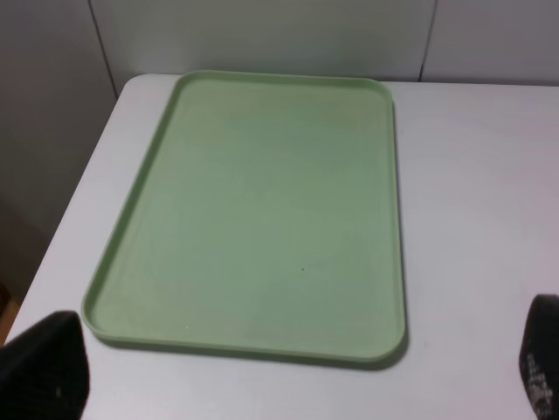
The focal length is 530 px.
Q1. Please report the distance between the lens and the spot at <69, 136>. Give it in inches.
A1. Somewhere near 29.4 in.

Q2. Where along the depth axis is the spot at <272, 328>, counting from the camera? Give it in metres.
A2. Maybe 0.439 m.

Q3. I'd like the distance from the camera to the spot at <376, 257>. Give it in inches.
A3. Estimated at 19.2 in.

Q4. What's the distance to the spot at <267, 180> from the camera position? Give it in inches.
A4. It's about 21.9 in away.

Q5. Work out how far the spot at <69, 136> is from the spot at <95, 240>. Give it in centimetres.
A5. ~29.9 cm

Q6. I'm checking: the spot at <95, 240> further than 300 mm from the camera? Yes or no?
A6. Yes.

